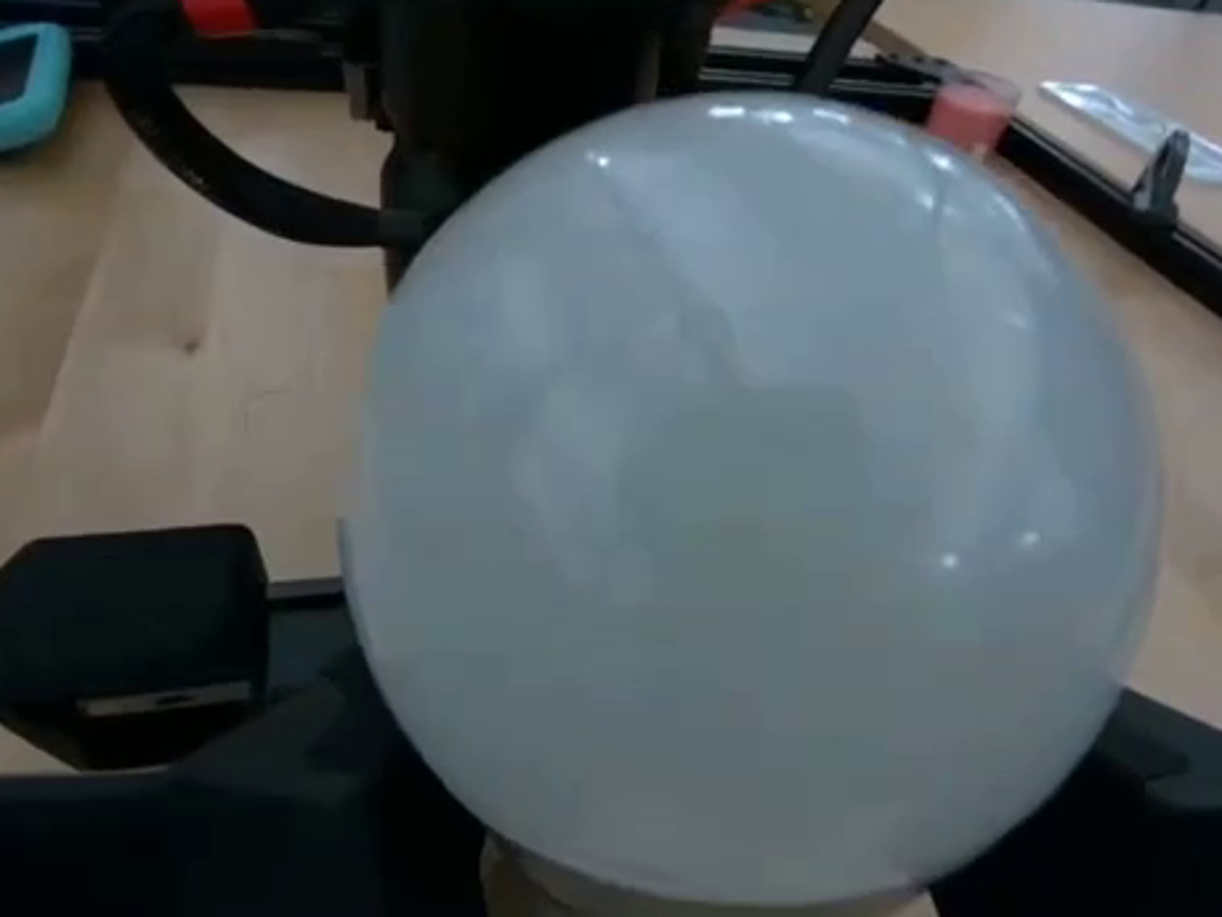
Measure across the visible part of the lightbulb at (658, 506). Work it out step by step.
Real size ≈ 6.1 cm
Edge pixels: (349, 506), (1159, 506)
Apparent size = 1159 − 349 = 810 px
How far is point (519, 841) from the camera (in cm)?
6.5
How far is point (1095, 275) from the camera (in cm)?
44.2
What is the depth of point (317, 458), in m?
0.263
